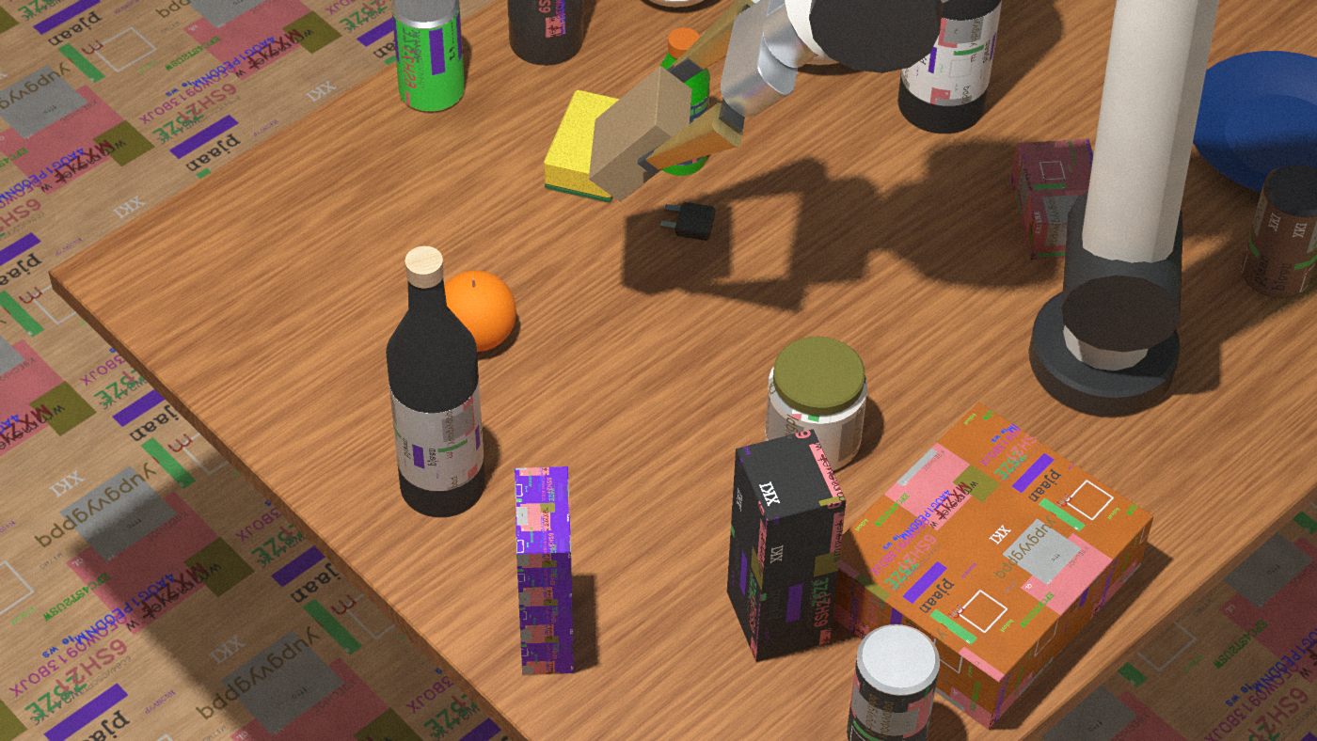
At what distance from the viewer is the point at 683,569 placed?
228.4cm

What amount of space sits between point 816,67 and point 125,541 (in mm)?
1139

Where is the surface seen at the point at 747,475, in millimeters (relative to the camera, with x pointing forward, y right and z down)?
(2092, 71, 84)

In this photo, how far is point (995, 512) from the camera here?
2.233 m

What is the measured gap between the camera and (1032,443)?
228.1cm

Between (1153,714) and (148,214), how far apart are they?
1357 mm

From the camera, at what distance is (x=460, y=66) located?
8.541ft

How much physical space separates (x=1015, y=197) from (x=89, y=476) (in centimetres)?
134.8

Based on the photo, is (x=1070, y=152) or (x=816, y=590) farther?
(x=1070, y=152)

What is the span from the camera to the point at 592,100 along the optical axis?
258.7cm

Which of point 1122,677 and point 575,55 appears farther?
point 1122,677

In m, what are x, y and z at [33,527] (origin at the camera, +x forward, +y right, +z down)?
(3.277, -0.780, 0.195)

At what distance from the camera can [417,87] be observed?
2598 millimetres

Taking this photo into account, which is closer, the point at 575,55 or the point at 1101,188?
the point at 1101,188

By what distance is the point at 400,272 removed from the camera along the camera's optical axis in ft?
8.179

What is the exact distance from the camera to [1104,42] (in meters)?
2.703

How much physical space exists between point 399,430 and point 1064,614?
1.907 feet
